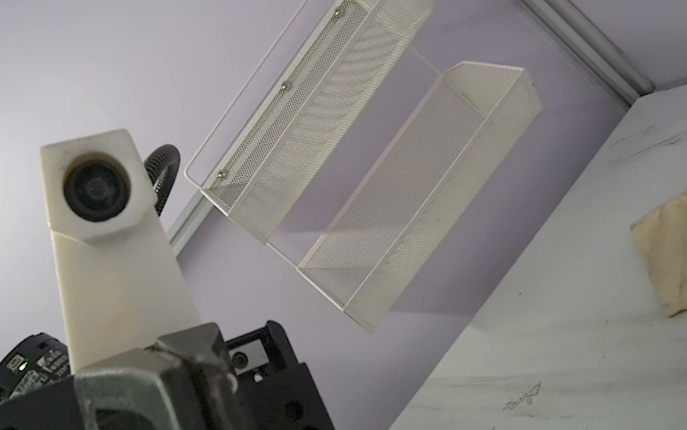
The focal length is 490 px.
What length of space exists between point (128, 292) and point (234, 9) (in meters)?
0.606

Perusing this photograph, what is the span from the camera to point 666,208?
0.567m

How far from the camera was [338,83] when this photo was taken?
57.0cm

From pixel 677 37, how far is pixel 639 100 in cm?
8.2

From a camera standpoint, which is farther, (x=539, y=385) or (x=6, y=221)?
(x=6, y=221)

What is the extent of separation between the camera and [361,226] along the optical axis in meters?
0.706

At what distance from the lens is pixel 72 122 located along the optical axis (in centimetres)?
63.4

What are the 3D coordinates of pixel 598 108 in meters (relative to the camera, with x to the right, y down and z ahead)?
(0.352, -0.137, 0.813)

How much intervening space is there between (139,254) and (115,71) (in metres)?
0.579

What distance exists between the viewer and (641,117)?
74.2 cm

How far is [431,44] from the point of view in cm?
75.6

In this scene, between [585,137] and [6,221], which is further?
[585,137]

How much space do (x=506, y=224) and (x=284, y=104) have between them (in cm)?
36.3

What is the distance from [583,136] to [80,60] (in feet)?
2.369

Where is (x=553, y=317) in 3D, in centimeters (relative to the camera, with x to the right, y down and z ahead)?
(22.7, 11.1, 60.2)

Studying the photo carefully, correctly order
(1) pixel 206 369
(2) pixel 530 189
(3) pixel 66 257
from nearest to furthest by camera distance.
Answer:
(1) pixel 206 369, (3) pixel 66 257, (2) pixel 530 189

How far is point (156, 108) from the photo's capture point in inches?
25.98

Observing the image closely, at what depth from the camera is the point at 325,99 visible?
568 millimetres

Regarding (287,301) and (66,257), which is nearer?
(66,257)

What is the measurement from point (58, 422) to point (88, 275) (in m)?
0.046

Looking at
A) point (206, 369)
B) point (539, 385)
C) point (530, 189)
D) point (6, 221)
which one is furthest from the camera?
point (530, 189)

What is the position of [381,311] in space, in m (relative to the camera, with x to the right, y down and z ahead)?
(0.039, 0.112, 0.607)

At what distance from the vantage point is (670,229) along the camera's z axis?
54.8 cm
